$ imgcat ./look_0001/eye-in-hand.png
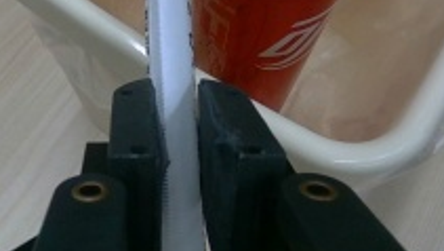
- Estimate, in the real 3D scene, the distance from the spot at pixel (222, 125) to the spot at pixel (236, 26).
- ~8.8 centimetres
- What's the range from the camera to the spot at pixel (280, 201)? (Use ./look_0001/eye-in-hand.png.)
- ~7.4 centimetres
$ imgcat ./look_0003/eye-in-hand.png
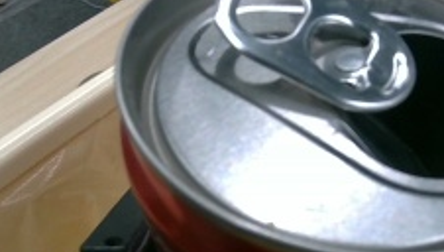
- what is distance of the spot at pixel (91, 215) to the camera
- ~16.7 centimetres
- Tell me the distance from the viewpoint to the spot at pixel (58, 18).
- ~151.2 centimetres
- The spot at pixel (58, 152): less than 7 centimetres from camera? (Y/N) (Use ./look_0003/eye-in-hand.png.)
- N
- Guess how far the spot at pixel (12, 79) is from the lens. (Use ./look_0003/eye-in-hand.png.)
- ~37.6 centimetres
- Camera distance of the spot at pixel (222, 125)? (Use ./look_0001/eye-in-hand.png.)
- ~8.8 centimetres
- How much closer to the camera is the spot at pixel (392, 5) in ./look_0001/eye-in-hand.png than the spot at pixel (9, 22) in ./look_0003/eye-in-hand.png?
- 125.0 centimetres
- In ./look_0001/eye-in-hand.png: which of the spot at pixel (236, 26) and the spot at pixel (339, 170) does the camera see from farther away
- The spot at pixel (236, 26)
